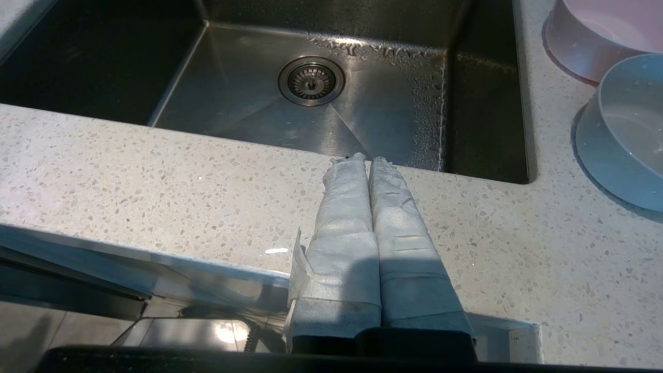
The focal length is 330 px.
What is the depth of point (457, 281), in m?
0.212
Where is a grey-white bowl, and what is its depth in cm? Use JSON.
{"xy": [624, 91], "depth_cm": 26.6}
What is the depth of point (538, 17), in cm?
33.7
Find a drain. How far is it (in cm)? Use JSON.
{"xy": [312, 78], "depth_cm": 55.7}
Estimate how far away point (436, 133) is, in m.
0.501
